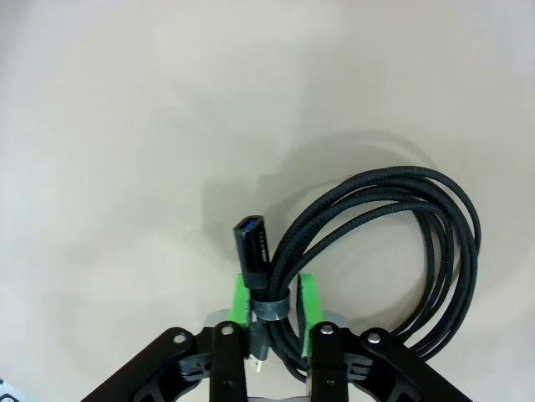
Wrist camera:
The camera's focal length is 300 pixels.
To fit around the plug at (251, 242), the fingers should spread 1.2 cm.
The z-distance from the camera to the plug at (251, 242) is 11.8 cm.
